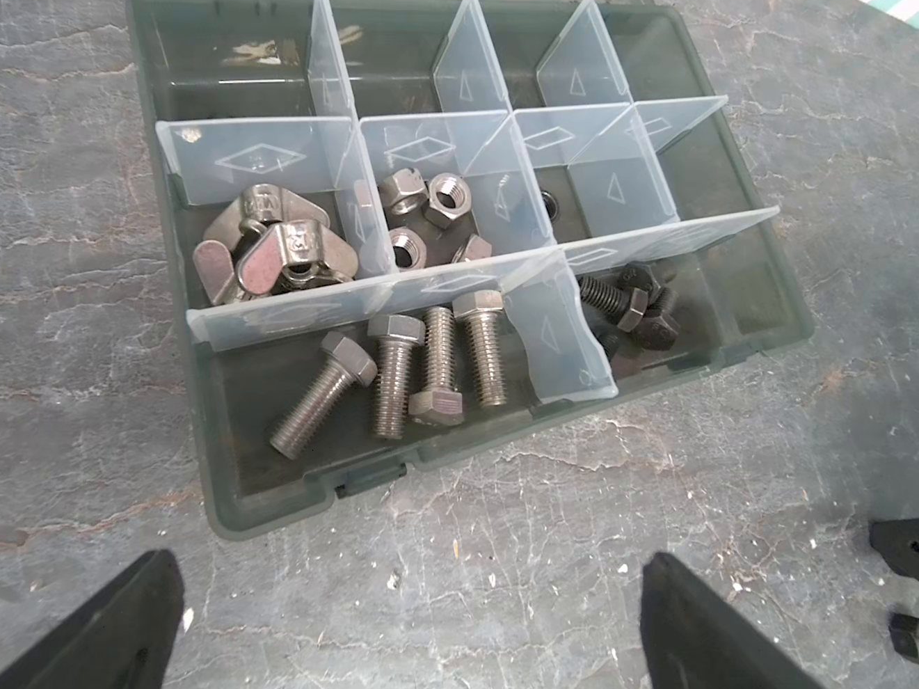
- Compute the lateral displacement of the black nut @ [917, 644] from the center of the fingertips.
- 28.4 centimeters right.
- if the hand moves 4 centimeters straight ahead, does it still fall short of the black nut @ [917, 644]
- Yes.
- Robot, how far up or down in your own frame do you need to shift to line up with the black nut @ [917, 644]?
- 17.9 centimeters down.
